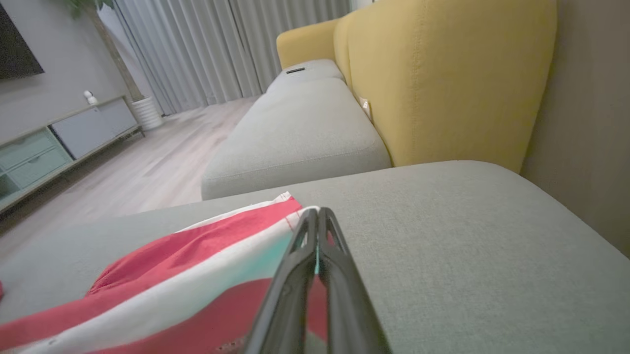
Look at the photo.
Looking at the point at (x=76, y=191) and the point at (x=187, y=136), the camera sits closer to the point at (x=76, y=191).
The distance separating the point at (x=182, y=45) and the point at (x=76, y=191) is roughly 256 centimetres.
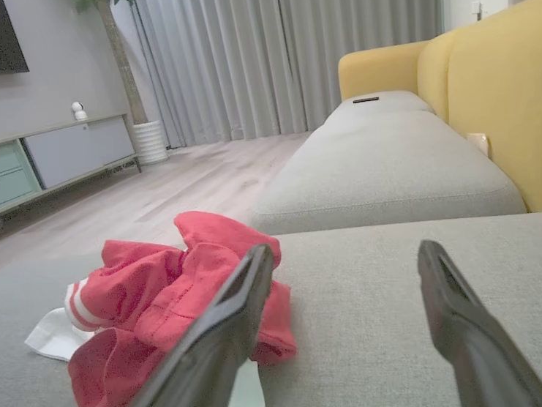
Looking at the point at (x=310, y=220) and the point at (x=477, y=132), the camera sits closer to the point at (x=310, y=220).
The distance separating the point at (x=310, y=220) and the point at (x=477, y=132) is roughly 67 centimetres.
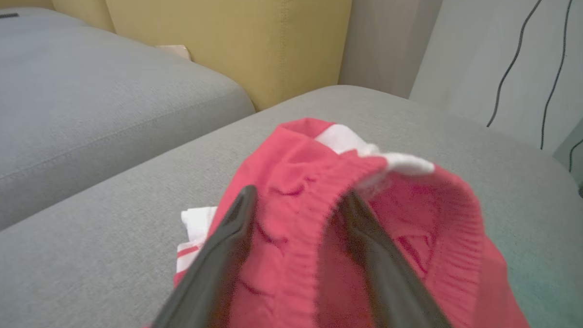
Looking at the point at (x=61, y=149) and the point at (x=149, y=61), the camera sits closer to the point at (x=61, y=149).
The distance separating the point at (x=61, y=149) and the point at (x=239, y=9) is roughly 46 centimetres.
